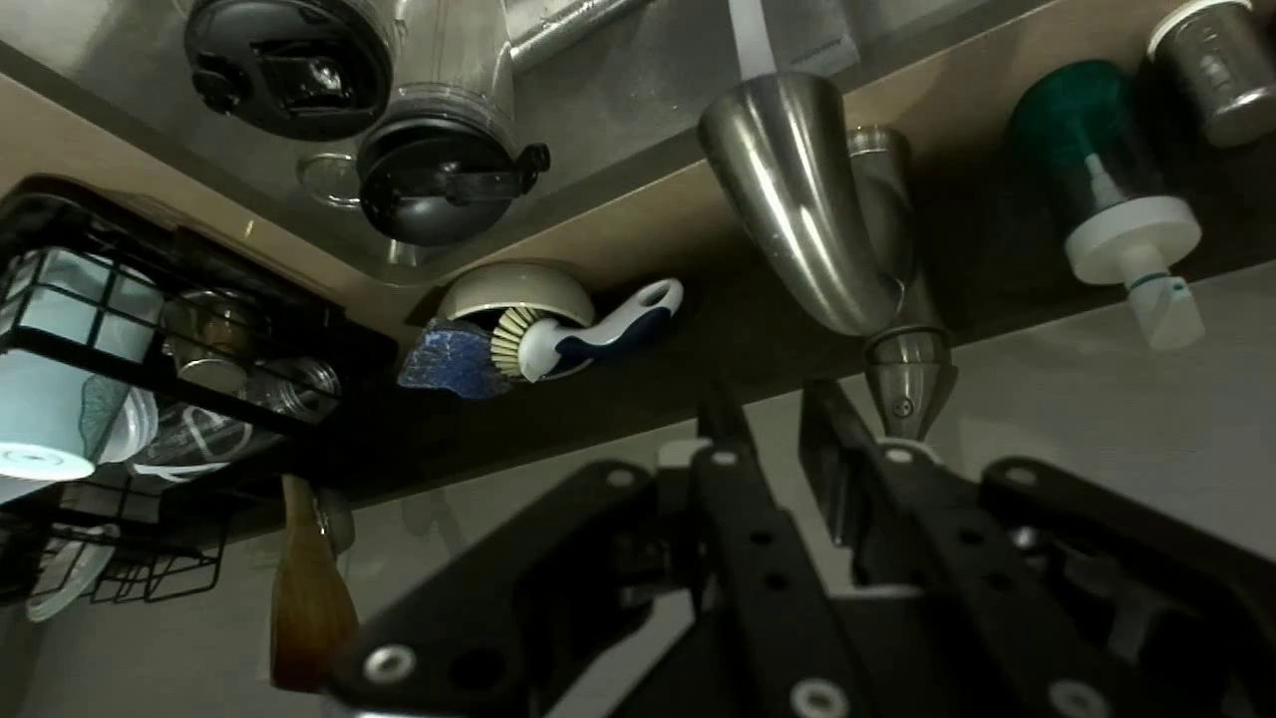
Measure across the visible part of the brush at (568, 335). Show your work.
Real span ≈ 14.3 cm
Opposite edges: (491, 350), (671, 317)
Apparent span = √((671 - 491)² + (350 - 317)²) = 183 px
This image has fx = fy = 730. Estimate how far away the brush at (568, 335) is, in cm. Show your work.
Distance = focal length · real span / apparent span = 730 · 14.3 / 183 = 57.0 cm
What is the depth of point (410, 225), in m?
0.483
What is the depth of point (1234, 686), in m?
0.090
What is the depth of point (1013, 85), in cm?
43.0
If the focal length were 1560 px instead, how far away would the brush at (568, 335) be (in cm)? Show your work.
Distance = focal length · real span / apparent span = 1560 · 14.3 / 183 = 121.9 cm
